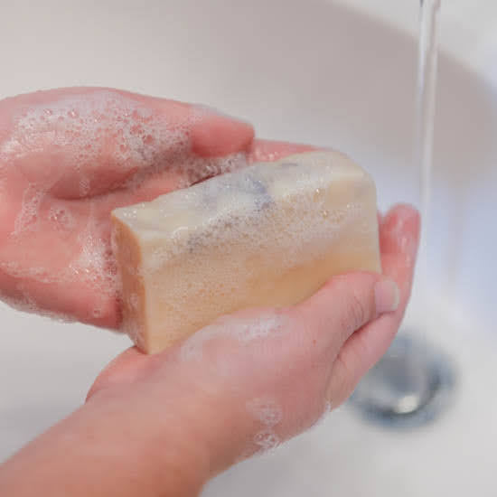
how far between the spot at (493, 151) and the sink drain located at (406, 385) 0.13 m
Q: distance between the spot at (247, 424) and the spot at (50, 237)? 0.14 m
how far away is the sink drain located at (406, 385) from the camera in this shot 0.54 m
